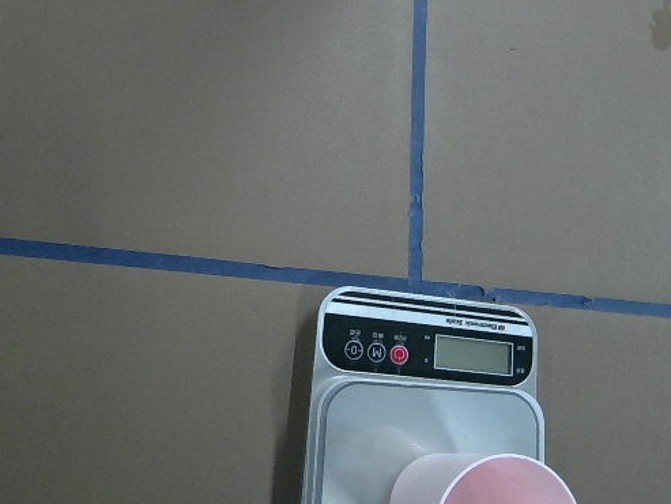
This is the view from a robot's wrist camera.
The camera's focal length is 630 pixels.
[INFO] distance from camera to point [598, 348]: 45.4 centimetres
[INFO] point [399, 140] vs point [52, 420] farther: Point [399, 140]
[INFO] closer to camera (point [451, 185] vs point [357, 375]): Point [357, 375]
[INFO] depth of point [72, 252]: 37.3 centimetres
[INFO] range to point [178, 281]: 38.6 centimetres
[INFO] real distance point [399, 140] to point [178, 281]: 17.8 centimetres
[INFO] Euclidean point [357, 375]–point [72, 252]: 18.5 centimetres
